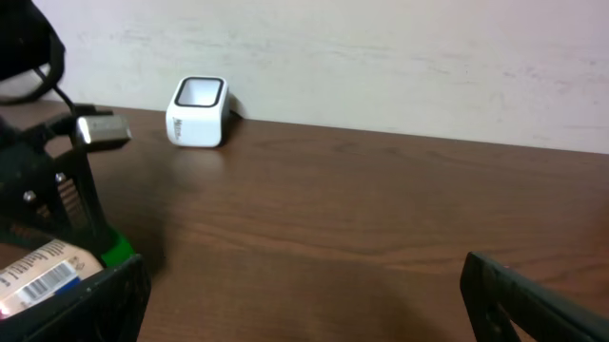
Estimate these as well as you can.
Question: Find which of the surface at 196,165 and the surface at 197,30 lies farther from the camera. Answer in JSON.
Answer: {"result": "surface at 197,30"}

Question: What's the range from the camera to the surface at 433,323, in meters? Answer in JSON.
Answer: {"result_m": 0.259}

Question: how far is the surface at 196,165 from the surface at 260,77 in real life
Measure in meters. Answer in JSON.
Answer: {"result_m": 0.218}

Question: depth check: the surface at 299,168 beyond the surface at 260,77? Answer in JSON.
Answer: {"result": false}

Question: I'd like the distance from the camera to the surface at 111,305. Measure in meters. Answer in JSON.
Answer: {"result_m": 0.075}

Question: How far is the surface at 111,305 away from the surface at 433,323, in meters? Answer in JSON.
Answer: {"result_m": 0.261}

